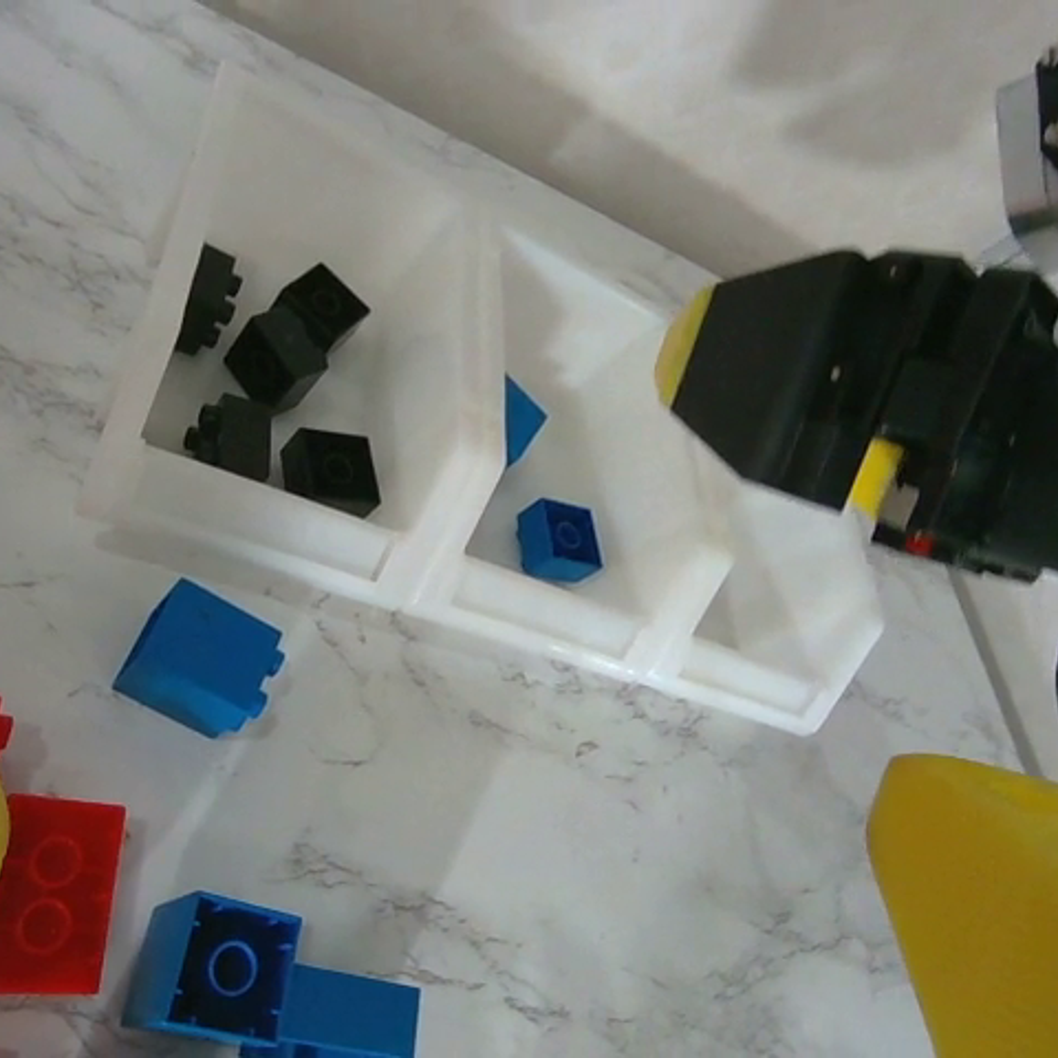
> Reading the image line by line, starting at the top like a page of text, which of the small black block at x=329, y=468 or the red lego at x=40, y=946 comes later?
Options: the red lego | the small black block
the red lego
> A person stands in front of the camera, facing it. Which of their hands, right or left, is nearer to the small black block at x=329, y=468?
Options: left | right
right
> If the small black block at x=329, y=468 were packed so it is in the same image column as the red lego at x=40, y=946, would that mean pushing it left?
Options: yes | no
yes
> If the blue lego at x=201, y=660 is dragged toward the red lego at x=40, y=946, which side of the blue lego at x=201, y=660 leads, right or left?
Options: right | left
left
